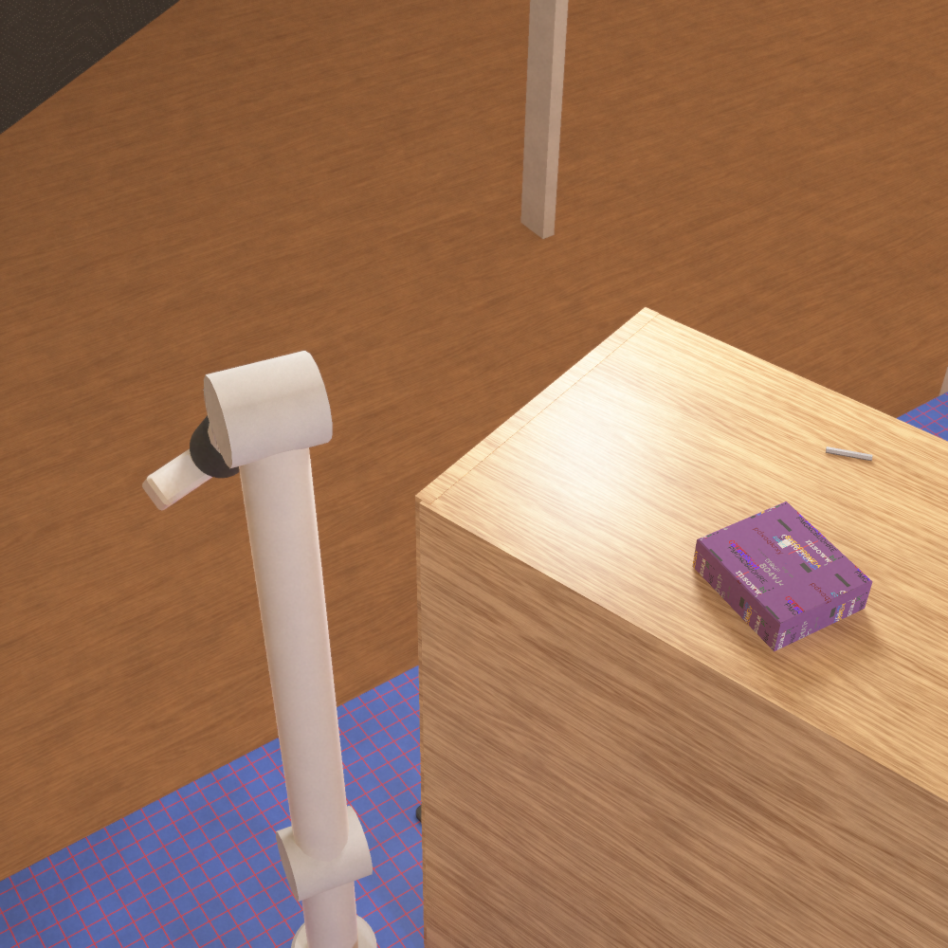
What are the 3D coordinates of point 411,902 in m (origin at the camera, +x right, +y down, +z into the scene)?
(-0.064, 0.445, 1.448)

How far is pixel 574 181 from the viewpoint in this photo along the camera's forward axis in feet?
12.737

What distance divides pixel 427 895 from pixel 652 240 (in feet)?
8.565

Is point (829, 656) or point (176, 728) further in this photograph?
point (176, 728)

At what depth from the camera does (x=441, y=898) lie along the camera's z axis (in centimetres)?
129.6

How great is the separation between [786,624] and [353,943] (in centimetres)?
67.6

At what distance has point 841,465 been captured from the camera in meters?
1.010

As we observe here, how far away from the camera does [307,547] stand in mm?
1006

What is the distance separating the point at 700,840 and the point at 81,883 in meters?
0.766

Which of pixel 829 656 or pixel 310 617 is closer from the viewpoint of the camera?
pixel 829 656

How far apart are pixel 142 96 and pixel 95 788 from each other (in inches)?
99.11

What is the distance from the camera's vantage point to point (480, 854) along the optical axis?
1.200 m

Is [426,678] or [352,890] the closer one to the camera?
[426,678]

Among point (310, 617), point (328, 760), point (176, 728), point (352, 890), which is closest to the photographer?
point (310, 617)

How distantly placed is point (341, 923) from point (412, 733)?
0.332 meters

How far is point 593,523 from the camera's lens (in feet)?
3.155

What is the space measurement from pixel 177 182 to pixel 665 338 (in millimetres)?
2978

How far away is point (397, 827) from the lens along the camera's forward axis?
1516mm

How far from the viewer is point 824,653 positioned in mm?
877

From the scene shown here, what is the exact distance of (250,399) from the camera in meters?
0.913

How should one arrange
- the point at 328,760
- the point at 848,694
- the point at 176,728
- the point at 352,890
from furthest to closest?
the point at 176,728 > the point at 352,890 > the point at 328,760 > the point at 848,694

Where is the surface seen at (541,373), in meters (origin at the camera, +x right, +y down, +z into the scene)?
(0.157, -0.234, 3.240)

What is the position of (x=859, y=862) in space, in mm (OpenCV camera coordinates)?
(242, 244, 876)
